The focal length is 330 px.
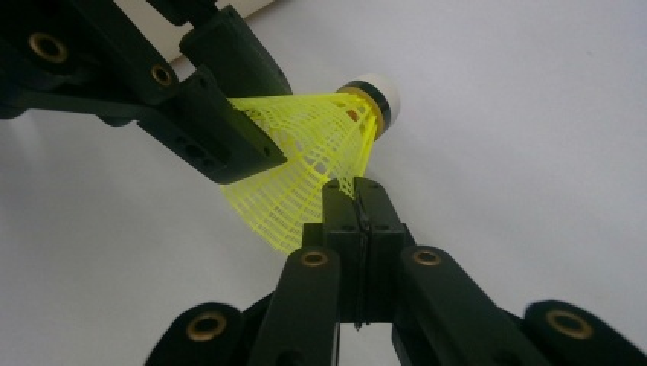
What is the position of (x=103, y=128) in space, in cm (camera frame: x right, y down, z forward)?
(-13.7, -3.4, 20.4)

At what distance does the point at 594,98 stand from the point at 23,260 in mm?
322

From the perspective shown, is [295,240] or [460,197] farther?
[460,197]

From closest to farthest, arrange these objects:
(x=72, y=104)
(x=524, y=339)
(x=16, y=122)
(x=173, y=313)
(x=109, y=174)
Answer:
1. (x=524, y=339)
2. (x=72, y=104)
3. (x=173, y=313)
4. (x=109, y=174)
5. (x=16, y=122)

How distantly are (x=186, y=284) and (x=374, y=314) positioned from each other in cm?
11.2

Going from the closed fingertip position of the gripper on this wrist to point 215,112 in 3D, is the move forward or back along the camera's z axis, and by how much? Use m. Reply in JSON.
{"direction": "back", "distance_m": 0.019}

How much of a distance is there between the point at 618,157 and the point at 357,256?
17.6 cm

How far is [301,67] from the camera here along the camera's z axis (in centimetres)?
21.6

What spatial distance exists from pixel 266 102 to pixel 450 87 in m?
0.138

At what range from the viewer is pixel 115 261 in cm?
16.5

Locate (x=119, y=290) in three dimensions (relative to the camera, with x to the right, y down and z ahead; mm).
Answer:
(-97, 52, 158)

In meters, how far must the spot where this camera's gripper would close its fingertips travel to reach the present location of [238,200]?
0.040

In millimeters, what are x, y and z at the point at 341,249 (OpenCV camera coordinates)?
(4, 15, 75)

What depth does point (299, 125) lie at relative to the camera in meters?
0.105

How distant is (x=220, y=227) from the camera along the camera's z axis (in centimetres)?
16.9

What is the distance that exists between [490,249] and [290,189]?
0.329 feet

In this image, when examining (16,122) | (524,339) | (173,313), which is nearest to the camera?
(524,339)

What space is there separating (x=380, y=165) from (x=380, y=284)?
110mm

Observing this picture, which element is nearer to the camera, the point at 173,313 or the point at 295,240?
the point at 295,240

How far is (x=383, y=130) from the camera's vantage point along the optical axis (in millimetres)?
132

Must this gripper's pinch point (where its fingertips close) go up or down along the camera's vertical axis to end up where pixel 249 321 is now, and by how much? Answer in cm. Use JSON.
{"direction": "down", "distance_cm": 1.8}

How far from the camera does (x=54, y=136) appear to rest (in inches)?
8.06

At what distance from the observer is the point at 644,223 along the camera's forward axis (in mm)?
154

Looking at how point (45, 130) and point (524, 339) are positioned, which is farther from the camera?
point (45, 130)

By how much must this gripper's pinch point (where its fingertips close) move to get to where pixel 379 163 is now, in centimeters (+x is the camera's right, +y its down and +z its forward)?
(2.2, -1.7, 6.7)

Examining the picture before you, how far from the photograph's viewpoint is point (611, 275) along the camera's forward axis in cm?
14.5

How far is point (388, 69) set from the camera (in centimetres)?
21.0
